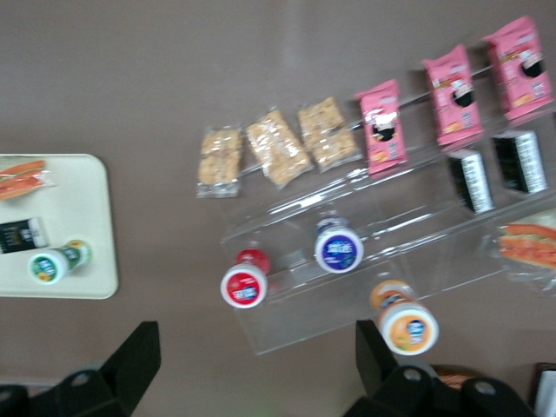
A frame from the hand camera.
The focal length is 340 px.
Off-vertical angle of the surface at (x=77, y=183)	90 deg
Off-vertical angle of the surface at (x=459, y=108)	85 deg
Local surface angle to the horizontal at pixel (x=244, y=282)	2 deg
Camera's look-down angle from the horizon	78 deg
